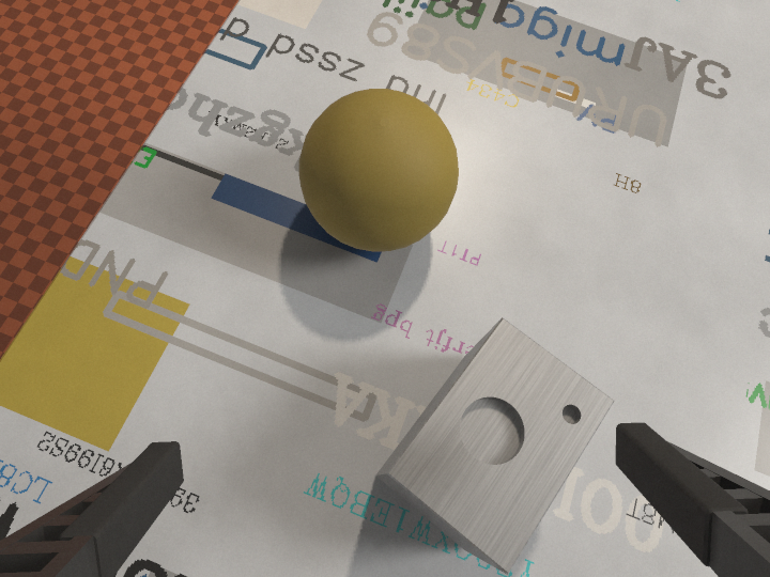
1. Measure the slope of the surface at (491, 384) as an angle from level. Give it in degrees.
0°
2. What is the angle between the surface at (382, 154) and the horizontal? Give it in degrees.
23°
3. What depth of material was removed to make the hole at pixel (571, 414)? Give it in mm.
4 mm
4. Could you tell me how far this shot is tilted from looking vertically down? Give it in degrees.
20°
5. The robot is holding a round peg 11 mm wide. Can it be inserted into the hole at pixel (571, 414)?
no
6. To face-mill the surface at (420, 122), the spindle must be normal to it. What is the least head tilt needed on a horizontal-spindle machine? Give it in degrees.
66°
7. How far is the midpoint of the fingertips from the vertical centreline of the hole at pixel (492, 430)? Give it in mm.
33 mm
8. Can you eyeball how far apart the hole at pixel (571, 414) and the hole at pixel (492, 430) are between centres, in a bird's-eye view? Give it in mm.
26 mm
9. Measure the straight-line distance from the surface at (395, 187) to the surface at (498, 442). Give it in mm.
95 mm
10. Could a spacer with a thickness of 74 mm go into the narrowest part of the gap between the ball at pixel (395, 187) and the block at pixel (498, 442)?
no
